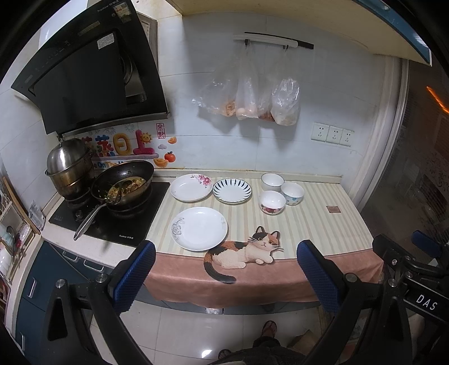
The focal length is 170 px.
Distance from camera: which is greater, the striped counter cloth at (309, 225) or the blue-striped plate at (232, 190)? The blue-striped plate.
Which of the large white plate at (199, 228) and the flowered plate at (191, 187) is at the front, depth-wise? The large white plate.
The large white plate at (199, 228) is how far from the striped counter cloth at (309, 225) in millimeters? 442 mm.
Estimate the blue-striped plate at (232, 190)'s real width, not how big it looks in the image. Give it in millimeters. 180 mm.
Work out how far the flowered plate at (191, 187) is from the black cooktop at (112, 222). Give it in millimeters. 415 mm.
